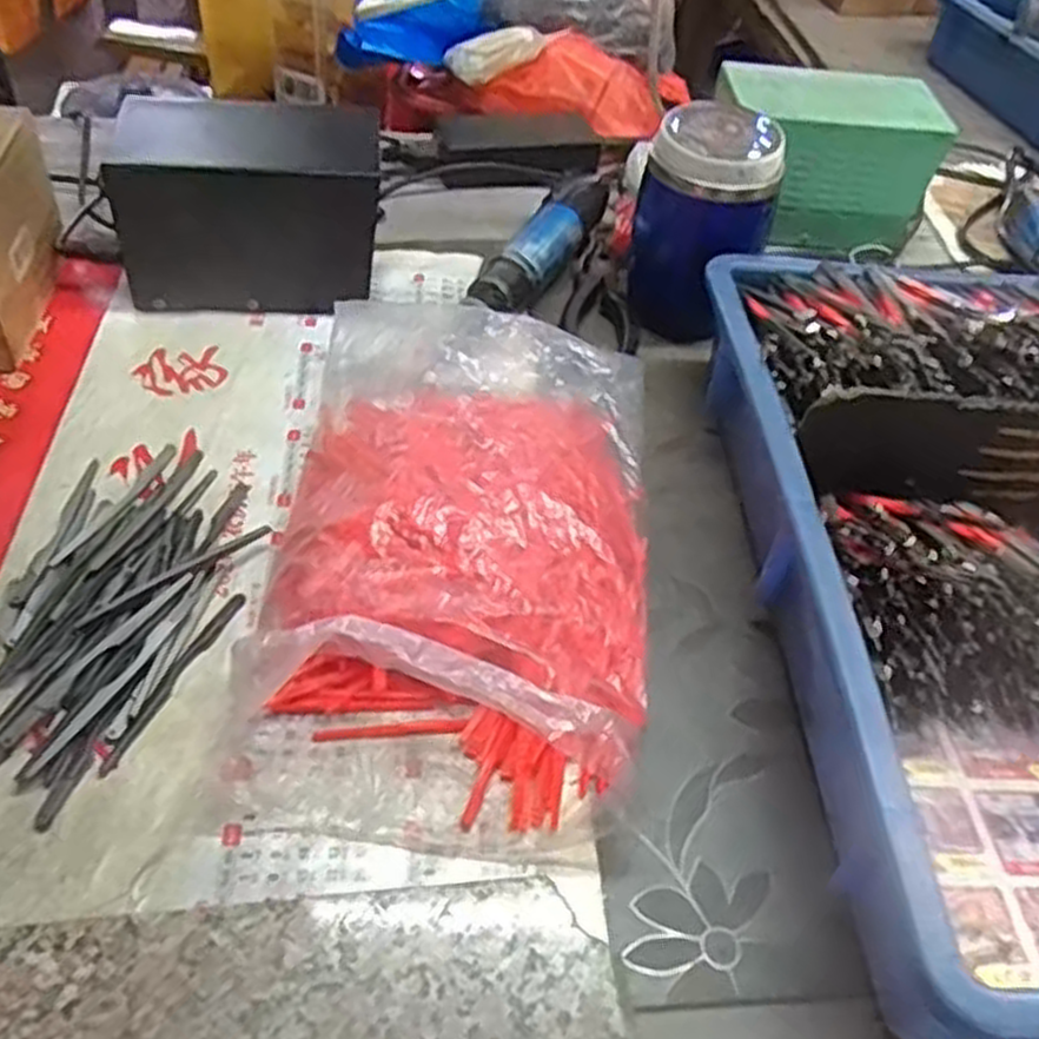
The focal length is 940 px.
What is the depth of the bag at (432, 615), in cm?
45.5
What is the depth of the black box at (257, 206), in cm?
59.8
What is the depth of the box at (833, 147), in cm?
71.9
